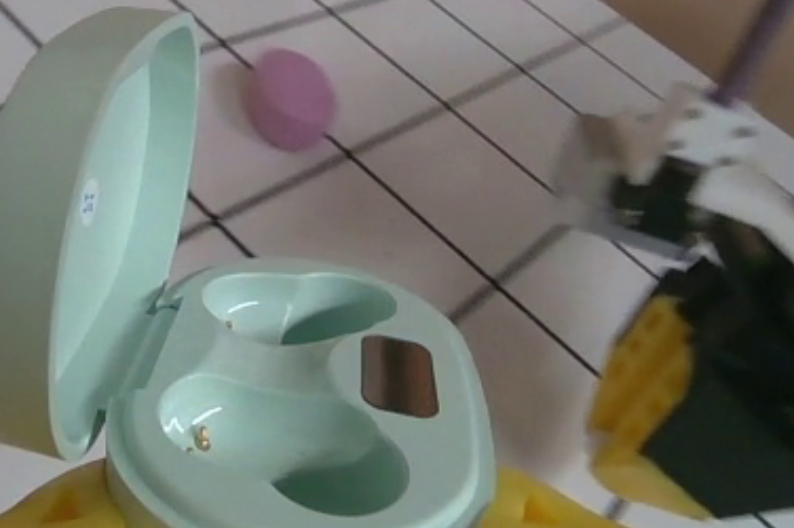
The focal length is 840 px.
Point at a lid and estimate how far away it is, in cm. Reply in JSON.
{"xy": [83, 178], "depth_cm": 7.7}
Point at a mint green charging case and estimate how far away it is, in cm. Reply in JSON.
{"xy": [286, 406], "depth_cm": 8.8}
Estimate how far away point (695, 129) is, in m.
0.217
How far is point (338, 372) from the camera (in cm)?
9.1
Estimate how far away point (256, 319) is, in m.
0.111
